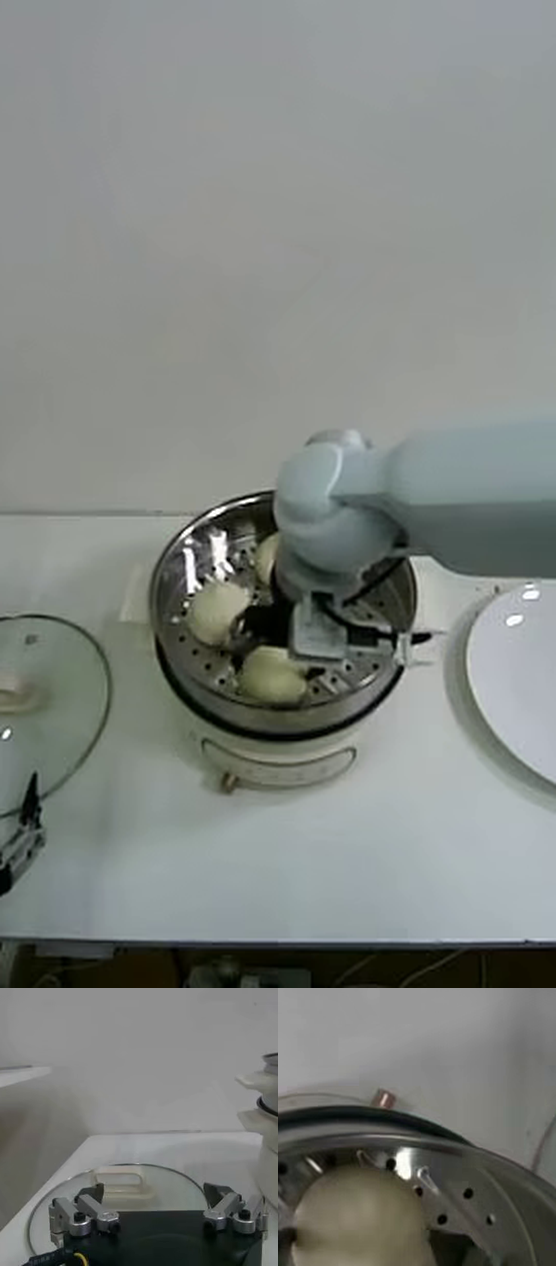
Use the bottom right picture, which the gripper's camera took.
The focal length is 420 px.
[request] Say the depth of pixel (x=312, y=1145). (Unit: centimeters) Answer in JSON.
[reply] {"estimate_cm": 16.7}
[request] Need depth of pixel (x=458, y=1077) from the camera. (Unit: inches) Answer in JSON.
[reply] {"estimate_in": 16.2}
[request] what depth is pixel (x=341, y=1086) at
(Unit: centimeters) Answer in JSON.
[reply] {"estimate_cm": 37.3}
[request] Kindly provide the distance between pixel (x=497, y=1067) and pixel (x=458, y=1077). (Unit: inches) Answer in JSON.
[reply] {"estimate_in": 1.6}
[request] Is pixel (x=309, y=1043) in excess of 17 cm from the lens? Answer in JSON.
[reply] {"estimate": true}
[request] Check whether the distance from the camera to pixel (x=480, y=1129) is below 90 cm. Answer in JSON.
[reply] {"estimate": true}
